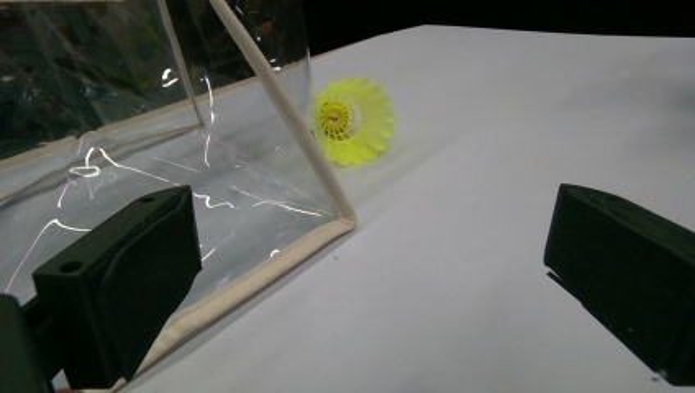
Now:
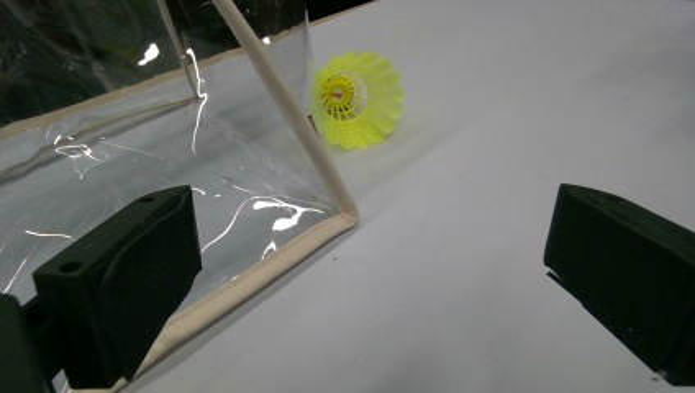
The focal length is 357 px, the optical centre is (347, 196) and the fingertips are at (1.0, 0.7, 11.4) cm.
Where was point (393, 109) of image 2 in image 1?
[385, 128]
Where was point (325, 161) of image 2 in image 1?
[325, 169]
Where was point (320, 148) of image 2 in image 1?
[321, 157]
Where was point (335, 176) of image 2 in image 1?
[334, 183]
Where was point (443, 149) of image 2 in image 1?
[433, 163]
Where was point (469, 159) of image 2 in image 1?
[458, 171]
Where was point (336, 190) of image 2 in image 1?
[336, 197]
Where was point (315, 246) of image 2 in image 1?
[317, 247]
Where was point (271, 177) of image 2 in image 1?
[272, 191]
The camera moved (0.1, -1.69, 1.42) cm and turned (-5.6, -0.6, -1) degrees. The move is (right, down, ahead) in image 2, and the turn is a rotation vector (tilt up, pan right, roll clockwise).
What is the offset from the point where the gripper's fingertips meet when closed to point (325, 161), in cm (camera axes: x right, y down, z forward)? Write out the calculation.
In image 1: (325, 169)
Lens distortion: small
Corrected for the turn = (325, 169) rotated by (5.6, 0.6, 1) degrees = (329, 133)
Disparity in y = 133 − 161 = -28 px
Pixels from centre = 133 − 196 = -63 px
Depth = (focal length × move down − pixels from centre × move ahead) ÷ disparity = (357 × (-1.69) − (-63) × 1.42) ÷ (-28) = (-603.33 − (-89.46)) ÷ (-28) = -513.87 ÷ (-28) = 18.4 cm
Right of the camera = (x − centre x) × depth ÷ focal length = (325 − 347) × 18.4 ÷ 357 = -1.1 cm
Down from the camera = (y − centre y) × depth ÷ focal length = (161 − 196) × 18.4 ÷ 357 = -1.8 cm
From the fingertips = (right, down, depth) − fingertips = (-1.1, -1.8, 18.4) − (1.0, 0.7, 11.4) = (-2.1, -2.5, 7.0) cm
Between the fingers? no
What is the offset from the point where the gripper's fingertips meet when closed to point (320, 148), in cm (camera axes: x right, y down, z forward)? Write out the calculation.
In image 1: (321, 157)
Lens distortion: small
Corrected for the turn = (321, 157) rotated by (5.6, 0.6, 1) degrees = (325, 121)
Disparity in y = 121 − 148 = -27 px
Pixels from centre = 121 − 196 = -75 px
Depth = (focal length × move down − pixels from centre × move ahead) ÷ disparity = (357 × (-1.69) − (-75) × 1.42) ÷ (-27) = (-603.33 − (-106.5)) ÷ (-27) = -496.83 ÷ (-27) = 18.4 cm
Right of the camera = (x − centre x) × depth ÷ focal length = (320 − 347) × 18.4 ÷ 357 = -1.4 cm
Down from the camera = (y − centre y) × depth ÷ focal length = (148 − 196) × 18.4 ÷ 357 = -2.5 cm
From the fingertips = (right, down, depth) − fingertips = (-1.4, -2.5, 18.4) − (1.0, 0.7, 11.4) = (-2.4, -3.2, 7.0) cm
Between the fingers? no
